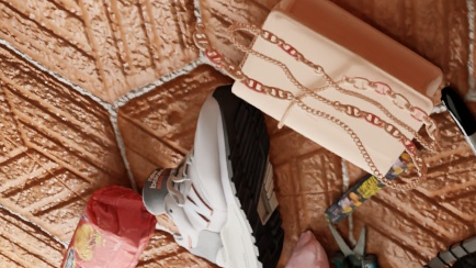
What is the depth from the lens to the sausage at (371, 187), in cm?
95.1
